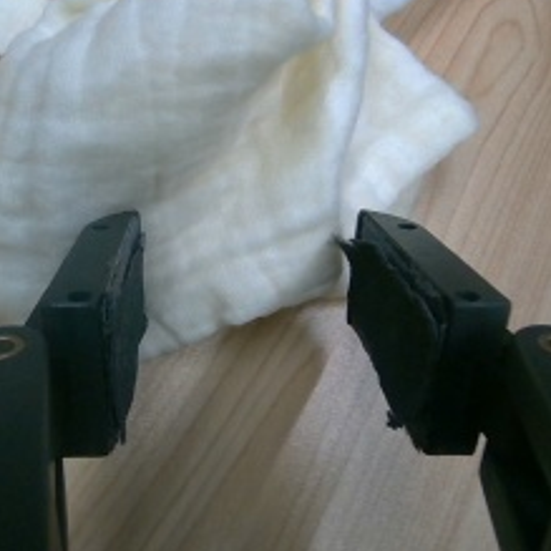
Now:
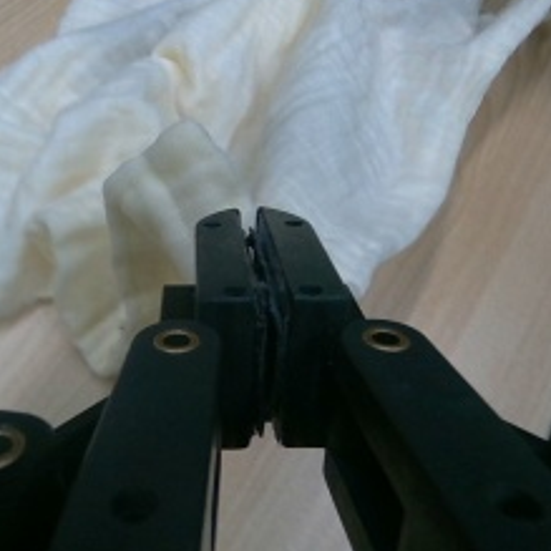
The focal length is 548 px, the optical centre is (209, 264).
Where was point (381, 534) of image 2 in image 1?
on the gripper
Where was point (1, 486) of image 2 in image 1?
on the gripper
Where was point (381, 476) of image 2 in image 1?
on the gripper
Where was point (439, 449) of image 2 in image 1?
on the gripper
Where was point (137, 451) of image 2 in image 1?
on the gripper
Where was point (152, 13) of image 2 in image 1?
out of view
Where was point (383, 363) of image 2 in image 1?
on the gripper
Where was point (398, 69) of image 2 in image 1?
out of view
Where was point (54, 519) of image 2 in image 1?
on the gripper
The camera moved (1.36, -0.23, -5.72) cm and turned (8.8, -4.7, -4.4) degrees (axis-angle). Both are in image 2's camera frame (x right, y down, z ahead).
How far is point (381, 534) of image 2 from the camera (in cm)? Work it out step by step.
Same point in image 1: it moves with the camera, so can't triangulate
Estimated depth ~ 6.6 cm
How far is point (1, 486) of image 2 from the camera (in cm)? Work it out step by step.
Same point in image 1: it moves with the camera, so can't triangulate
Estimated depth ~ 5.5 cm
